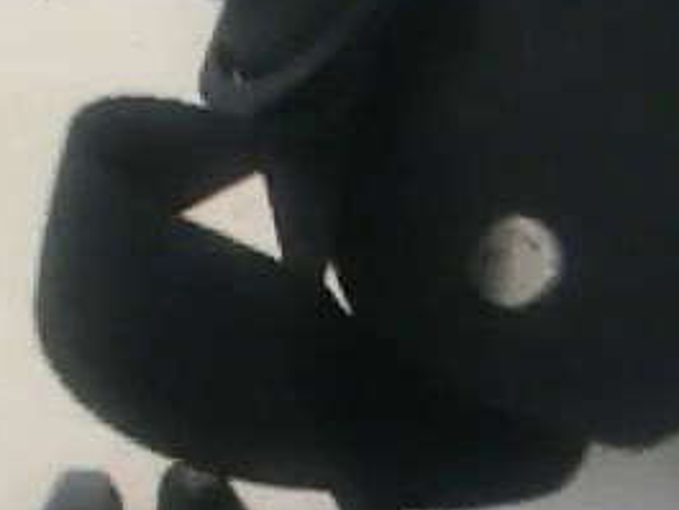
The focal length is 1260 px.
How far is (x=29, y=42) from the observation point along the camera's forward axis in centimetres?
60.5

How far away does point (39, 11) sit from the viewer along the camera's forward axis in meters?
0.63

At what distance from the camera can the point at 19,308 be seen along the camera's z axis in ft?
1.57

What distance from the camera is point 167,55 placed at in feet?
2.08
